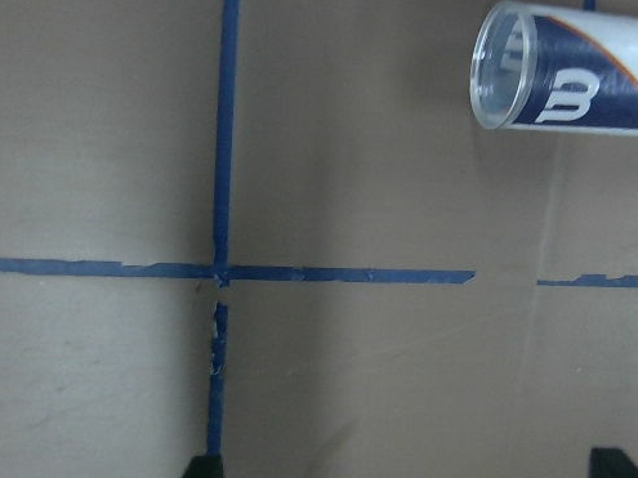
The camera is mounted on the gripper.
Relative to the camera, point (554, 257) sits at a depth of 44.7 cm.
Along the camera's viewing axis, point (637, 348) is 47.7 cm out.
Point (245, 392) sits 43.1 cm from the camera.
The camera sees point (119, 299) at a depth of 40.3 cm.
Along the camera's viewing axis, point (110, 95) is 37.6 cm out.
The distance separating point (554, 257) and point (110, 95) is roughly 33.2 cm.
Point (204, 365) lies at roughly 42.1 cm from the camera.
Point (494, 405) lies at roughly 46.6 cm from the camera.
